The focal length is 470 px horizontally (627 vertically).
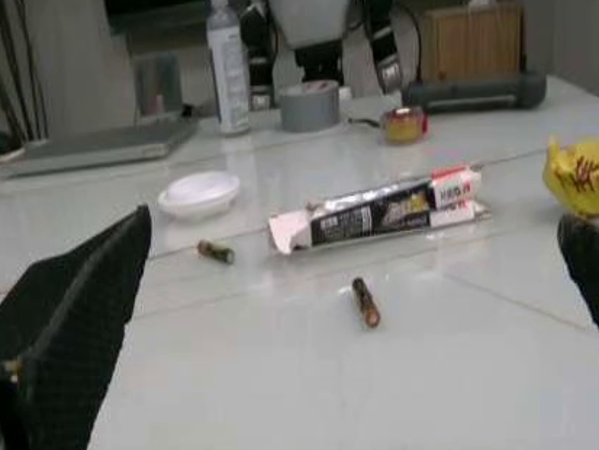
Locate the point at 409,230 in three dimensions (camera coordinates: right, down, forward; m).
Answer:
(0.099, 0.003, 0.422)

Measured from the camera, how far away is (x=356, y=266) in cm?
39.1

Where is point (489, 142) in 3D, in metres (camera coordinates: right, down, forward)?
(0.245, -0.079, 0.602)

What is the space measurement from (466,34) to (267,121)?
156.2cm

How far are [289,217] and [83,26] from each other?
2.63m

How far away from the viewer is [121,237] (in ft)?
0.34

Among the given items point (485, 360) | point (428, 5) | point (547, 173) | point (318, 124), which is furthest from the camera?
point (428, 5)

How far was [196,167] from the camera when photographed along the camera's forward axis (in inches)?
27.47

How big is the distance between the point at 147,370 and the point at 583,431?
0.26 meters

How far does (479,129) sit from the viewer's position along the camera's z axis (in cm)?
65.8

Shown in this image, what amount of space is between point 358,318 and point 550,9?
1.79 metres

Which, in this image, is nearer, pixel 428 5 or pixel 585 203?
pixel 585 203

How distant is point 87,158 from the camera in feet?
2.54

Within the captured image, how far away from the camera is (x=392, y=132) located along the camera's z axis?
0.64 m

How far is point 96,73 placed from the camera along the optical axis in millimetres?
2658

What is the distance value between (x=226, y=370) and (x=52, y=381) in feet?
0.78

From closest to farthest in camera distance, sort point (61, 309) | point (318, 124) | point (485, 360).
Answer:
point (61, 309)
point (485, 360)
point (318, 124)

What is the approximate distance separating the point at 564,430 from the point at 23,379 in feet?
0.80

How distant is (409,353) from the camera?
0.29 m

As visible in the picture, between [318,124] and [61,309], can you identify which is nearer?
[61,309]

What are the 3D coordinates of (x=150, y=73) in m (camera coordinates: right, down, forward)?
(-0.661, -0.503, 2.075)

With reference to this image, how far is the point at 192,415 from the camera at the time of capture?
0.28 metres

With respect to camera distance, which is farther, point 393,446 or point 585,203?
point 585,203
